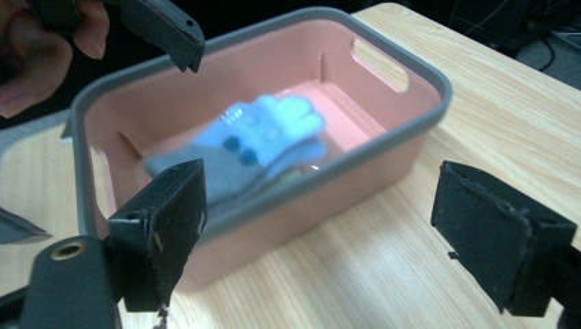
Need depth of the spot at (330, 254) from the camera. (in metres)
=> That's 0.238m.
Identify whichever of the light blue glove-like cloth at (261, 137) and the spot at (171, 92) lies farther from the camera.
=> That would be the spot at (171, 92).
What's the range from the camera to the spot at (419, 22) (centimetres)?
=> It's about 44.8cm away.
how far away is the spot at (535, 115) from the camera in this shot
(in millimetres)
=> Around 311mm.
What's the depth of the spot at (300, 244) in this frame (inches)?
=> It's 9.6in away.
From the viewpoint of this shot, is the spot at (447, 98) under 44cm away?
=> Yes.
